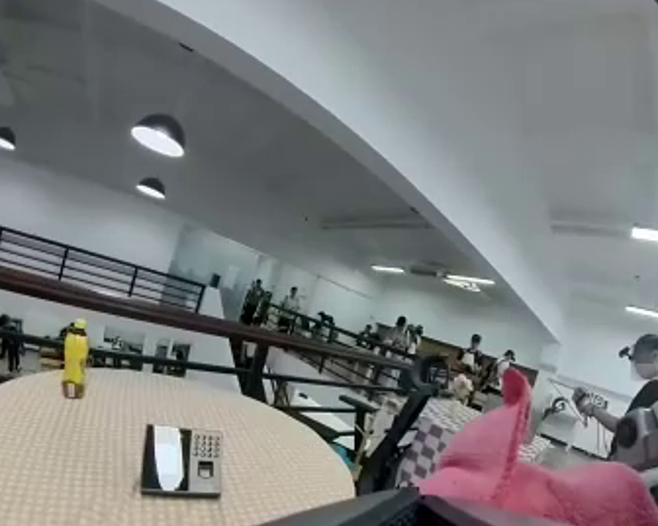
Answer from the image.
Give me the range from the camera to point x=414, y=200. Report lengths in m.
2.50
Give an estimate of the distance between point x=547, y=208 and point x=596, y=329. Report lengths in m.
3.68
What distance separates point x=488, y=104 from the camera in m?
2.87
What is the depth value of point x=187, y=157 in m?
6.66
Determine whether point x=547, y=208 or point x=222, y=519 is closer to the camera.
point x=222, y=519
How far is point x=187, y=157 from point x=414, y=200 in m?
5.91
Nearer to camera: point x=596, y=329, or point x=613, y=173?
point x=613, y=173
